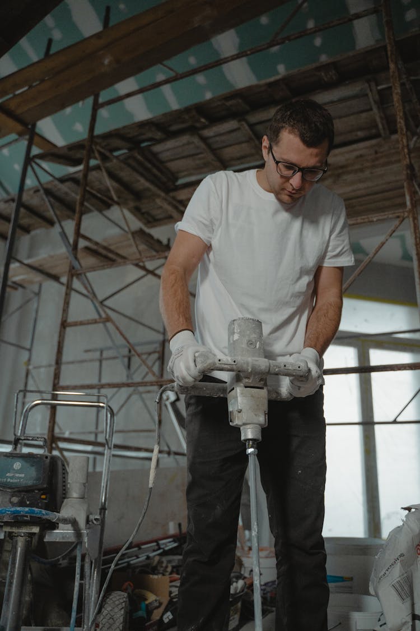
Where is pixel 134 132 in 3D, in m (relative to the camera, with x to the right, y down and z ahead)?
(-0.68, -1.64, 4.61)

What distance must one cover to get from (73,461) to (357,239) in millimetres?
4672

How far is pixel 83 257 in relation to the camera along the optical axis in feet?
23.1

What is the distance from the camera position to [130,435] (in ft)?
25.0

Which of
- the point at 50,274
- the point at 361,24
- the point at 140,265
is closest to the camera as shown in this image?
the point at 361,24

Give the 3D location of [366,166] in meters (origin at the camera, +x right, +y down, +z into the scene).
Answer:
(1.47, -1.39, 4.80)

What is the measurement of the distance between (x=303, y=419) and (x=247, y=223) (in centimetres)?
61

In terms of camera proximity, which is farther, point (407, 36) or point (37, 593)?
point (407, 36)

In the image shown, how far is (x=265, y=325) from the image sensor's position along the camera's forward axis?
152 cm

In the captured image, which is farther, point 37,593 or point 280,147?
point 37,593

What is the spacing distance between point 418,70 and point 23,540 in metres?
3.95

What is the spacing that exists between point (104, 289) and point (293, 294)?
24.1 ft

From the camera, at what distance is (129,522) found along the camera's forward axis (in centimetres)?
338

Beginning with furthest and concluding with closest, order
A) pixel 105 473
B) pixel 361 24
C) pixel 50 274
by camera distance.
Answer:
pixel 50 274 > pixel 361 24 > pixel 105 473

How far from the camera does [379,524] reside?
21.7 feet

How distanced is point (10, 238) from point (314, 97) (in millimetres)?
2759

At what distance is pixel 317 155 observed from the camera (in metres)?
1.50

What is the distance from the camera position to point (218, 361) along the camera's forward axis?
112 cm

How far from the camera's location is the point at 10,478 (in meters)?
1.95

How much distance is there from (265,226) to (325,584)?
1.04 metres

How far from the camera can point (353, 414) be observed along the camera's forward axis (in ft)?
23.4

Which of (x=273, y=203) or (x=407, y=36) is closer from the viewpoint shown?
(x=273, y=203)

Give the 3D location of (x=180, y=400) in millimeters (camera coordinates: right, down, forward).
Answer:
(-370, 1051, 6332)
